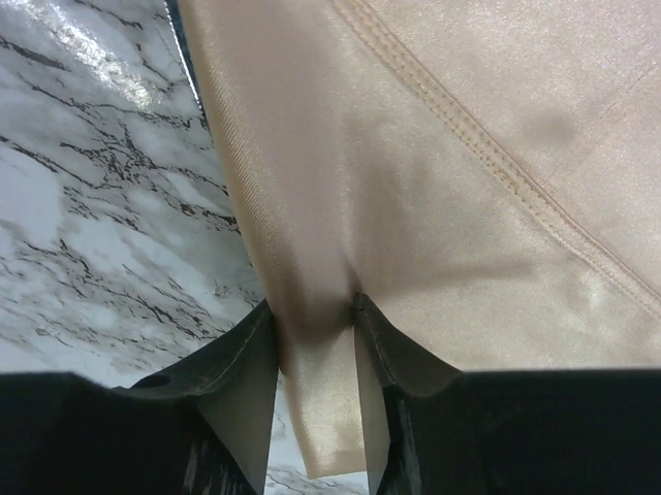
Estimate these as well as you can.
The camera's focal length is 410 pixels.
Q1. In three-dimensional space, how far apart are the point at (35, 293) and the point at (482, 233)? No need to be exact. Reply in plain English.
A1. Going straight from the point at (35, 293) to the point at (482, 233) covers 16 cm.

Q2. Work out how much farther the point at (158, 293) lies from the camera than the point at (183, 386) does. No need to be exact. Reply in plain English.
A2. Along the optical axis, the point at (158, 293) is offset behind the point at (183, 386) by 8 cm.

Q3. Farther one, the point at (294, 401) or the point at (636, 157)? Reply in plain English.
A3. Between the point at (294, 401) and the point at (636, 157), the greater distance from the camera belongs to the point at (294, 401).

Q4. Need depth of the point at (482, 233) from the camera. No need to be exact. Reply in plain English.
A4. The point at (482, 233) sits 14 cm from the camera.

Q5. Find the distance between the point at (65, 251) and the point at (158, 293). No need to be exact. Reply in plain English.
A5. Taking depth into account, the point at (65, 251) and the point at (158, 293) are 3 cm apart.

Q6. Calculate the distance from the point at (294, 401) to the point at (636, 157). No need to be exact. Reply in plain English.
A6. The real-world distance between the point at (294, 401) and the point at (636, 157) is approximately 15 cm.

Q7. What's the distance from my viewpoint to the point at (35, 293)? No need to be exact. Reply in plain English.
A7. From the viewpoint of this photo, the point at (35, 293) is 14 cm away.

